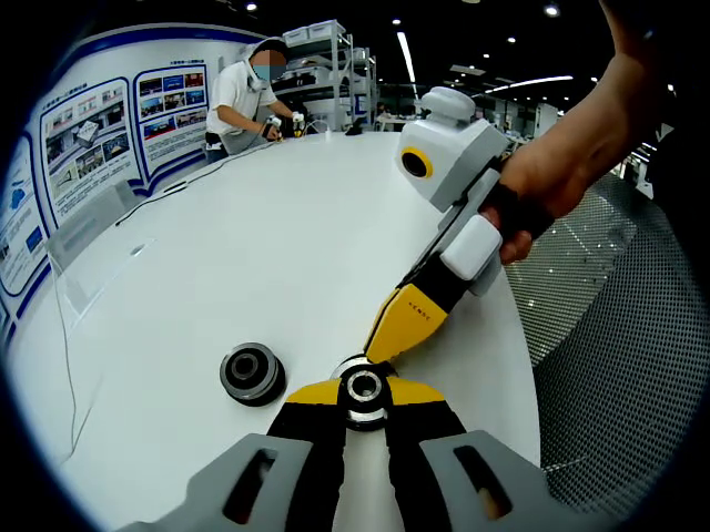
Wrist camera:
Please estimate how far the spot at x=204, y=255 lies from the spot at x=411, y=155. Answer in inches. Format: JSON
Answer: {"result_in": 11.1}
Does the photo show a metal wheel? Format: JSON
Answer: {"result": true}
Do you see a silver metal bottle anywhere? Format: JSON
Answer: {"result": false}
